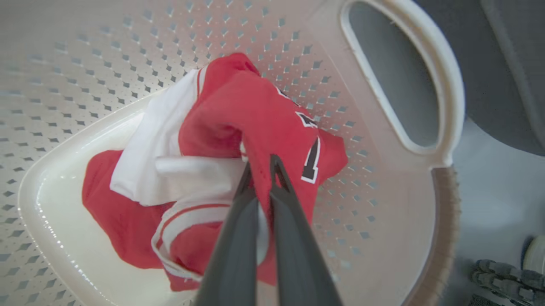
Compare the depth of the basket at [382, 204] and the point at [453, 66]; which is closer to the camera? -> The point at [453, 66] is closer.
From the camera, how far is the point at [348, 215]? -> 168 millimetres or so.
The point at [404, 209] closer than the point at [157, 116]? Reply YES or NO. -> YES
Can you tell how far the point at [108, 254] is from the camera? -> Its depth is about 195 millimetres.
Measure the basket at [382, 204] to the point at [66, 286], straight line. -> Just about 271 millimetres.
